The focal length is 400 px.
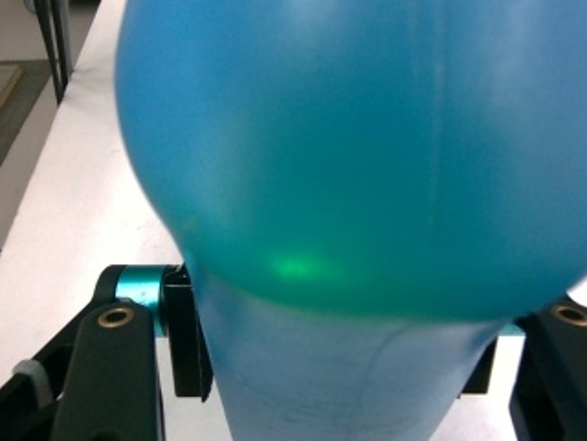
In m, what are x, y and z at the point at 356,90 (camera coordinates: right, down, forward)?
(0.008, -0.016, 0.051)

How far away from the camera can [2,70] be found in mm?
1435

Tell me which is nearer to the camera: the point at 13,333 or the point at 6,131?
the point at 13,333

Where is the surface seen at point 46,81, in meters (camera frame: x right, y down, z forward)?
(-0.934, -0.525, 1.454)

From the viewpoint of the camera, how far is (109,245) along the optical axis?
0.832 ft

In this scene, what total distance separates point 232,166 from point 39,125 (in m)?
1.547

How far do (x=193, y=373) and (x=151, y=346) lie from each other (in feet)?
0.096

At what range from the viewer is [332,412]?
0.076m

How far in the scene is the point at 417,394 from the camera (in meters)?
0.075

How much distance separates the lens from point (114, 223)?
26.4 cm

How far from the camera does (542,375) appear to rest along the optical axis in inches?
2.55

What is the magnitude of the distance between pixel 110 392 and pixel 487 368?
0.253ft

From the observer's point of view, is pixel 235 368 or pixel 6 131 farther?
pixel 6 131

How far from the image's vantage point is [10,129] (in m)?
1.291

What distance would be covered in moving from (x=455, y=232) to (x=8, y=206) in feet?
4.399

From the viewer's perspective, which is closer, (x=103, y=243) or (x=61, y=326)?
(x=61, y=326)

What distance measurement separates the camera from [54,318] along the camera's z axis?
0.733 ft
